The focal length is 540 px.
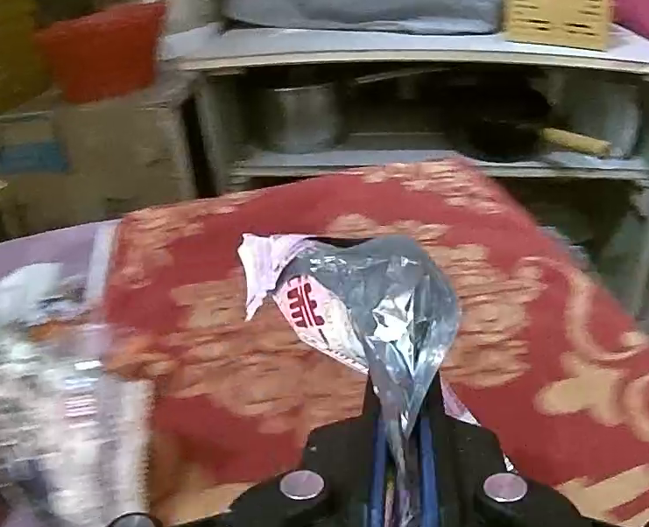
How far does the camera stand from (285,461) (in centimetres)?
25.5

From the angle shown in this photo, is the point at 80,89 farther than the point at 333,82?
No

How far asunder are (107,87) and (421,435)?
0.798 m

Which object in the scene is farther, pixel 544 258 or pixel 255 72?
pixel 255 72

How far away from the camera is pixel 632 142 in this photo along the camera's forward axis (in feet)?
2.488

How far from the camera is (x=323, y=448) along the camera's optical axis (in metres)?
0.092

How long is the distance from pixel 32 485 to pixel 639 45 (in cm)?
95.0

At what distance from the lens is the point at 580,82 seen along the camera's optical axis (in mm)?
802

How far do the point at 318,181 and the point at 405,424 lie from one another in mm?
405

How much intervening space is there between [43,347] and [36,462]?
0.178 ft

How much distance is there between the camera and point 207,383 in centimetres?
30.4

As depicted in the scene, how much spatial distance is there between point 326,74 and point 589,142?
1.474 feet

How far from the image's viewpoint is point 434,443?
8.8cm

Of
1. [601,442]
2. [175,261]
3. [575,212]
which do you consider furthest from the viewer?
[575,212]

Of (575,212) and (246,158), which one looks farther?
(575,212)

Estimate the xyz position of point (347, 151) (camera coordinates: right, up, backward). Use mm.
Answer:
(37, 190, -904)

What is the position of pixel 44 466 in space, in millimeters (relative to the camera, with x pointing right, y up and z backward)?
(-131, -92, -212)

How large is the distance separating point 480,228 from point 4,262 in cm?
40.7

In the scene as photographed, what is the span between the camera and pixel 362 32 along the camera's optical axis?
80.4cm

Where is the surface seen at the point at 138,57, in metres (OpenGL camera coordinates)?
(-0.291, 0.308, -0.751)

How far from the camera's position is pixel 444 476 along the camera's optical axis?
0.081 m

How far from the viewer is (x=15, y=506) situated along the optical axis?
23.6cm

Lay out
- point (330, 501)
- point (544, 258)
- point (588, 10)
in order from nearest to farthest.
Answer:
point (330, 501) < point (544, 258) < point (588, 10)
